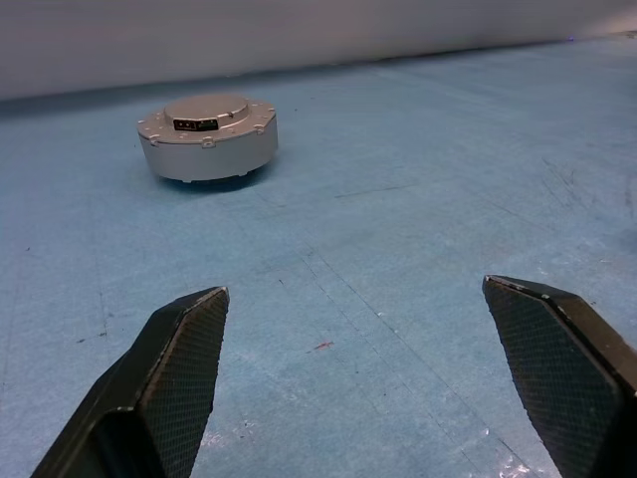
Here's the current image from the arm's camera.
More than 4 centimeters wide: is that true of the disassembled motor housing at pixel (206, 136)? Yes
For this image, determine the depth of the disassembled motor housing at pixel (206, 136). 24.4 centimeters
